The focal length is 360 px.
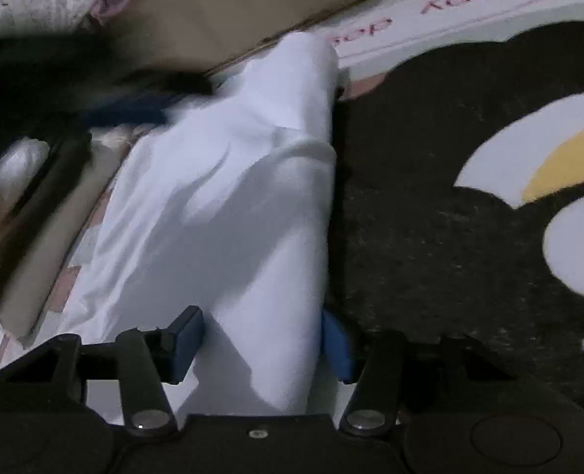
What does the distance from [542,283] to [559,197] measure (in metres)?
0.040

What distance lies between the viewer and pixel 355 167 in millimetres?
209

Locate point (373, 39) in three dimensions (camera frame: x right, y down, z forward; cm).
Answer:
(7.5, -17.1, 28.3)

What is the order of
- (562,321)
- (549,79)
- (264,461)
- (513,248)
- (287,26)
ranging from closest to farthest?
(264,461) < (562,321) < (513,248) < (549,79) < (287,26)

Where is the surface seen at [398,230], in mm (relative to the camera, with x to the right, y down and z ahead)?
(50, -3, 169)

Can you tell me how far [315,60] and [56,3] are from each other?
49.1cm

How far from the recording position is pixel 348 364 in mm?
97

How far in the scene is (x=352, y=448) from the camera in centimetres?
5.2

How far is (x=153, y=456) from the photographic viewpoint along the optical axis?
0.154 feet

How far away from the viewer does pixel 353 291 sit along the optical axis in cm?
16.5

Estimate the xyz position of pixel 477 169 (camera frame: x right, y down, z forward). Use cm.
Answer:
(9.0, -3.2, 15.9)

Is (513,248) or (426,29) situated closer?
(513,248)

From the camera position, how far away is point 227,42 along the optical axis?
0.457 m

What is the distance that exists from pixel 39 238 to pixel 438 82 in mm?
487

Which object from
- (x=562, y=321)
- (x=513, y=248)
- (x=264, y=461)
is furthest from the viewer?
(x=513, y=248)

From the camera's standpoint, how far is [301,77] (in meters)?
0.233

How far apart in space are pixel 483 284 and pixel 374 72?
0.620 feet

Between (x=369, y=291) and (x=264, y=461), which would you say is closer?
(x=264, y=461)

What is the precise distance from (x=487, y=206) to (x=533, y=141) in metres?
0.044

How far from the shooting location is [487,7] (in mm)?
215

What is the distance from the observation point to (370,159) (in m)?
0.206

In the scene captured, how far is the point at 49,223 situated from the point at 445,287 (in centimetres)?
48.4

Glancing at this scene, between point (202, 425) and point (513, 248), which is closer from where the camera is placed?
point (202, 425)
